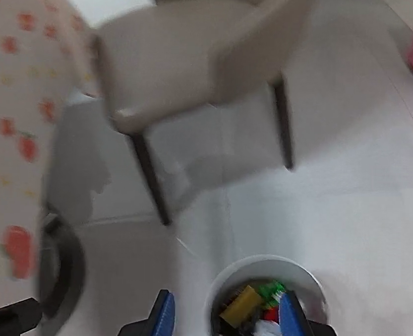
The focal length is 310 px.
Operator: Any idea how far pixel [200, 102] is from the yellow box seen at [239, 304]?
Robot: 0.464 m
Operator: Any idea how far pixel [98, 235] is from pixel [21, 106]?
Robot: 0.600 m
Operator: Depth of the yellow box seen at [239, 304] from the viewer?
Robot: 0.665 m
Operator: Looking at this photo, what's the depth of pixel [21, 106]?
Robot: 0.415 m
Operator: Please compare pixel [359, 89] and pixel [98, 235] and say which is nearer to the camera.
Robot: pixel [98, 235]
